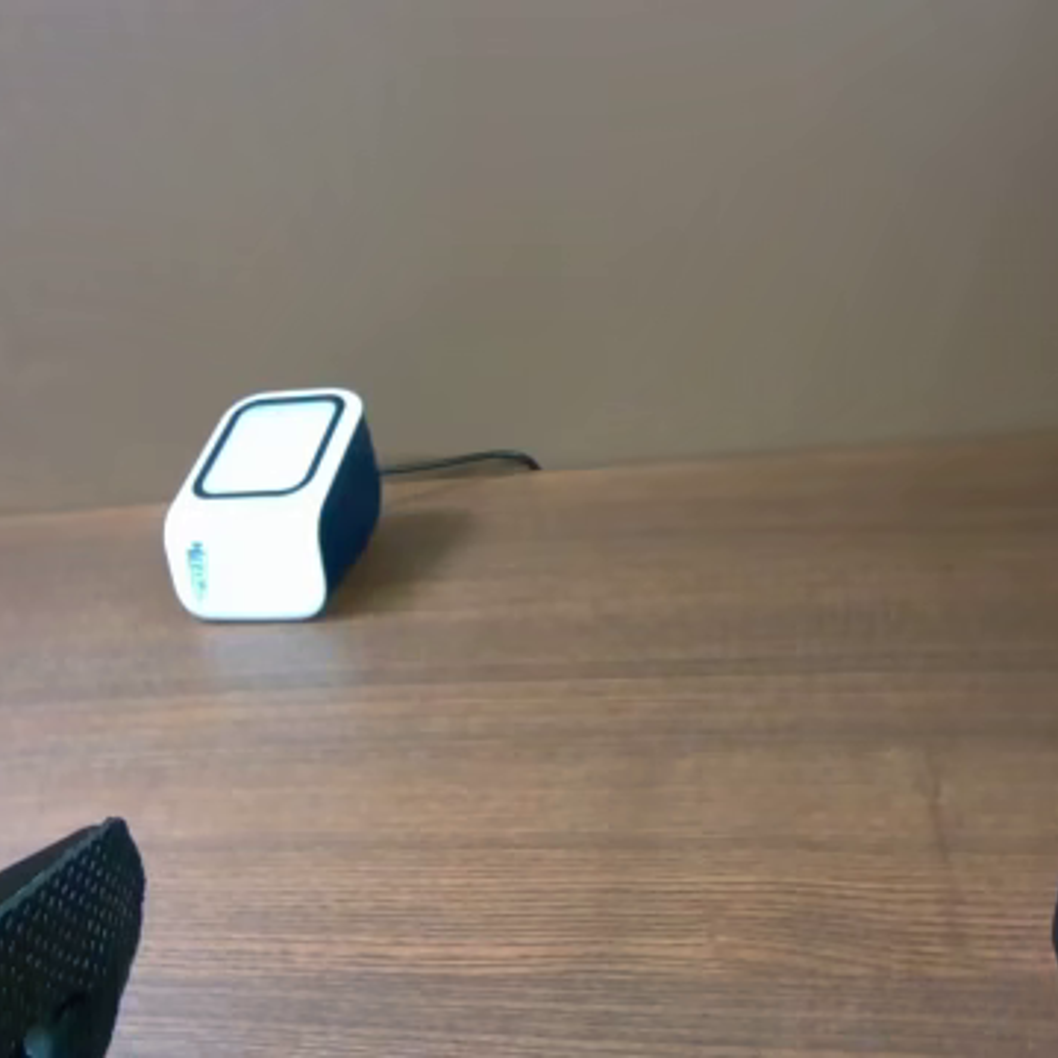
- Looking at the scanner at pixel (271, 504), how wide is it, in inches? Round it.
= 4
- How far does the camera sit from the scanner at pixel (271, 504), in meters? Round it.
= 0.49
